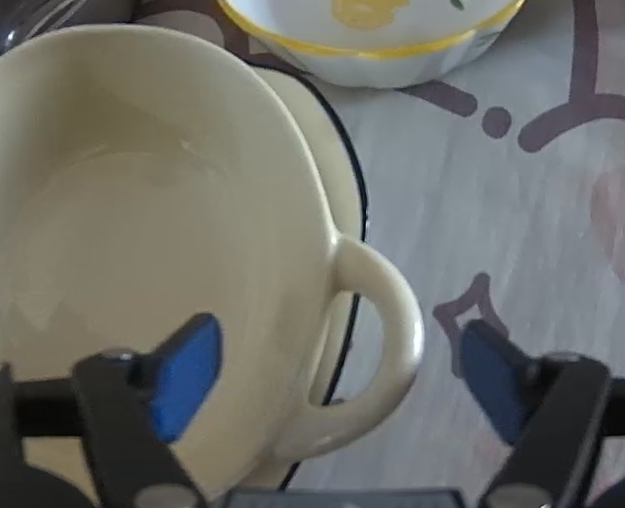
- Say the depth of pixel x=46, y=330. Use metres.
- Roughly 0.197 m.
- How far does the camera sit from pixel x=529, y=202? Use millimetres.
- Approximately 221 mm.
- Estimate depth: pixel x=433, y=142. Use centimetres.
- Close to 23.7 cm.
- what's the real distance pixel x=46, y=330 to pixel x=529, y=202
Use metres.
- It's about 0.186 m.
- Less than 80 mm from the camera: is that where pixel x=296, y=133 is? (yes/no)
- no
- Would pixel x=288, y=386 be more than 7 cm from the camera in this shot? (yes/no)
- yes
